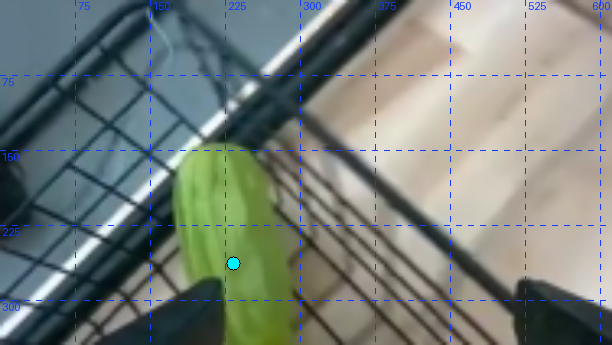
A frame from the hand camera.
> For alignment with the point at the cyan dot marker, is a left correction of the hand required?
yes
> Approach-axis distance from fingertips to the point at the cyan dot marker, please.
12.9 centimetres
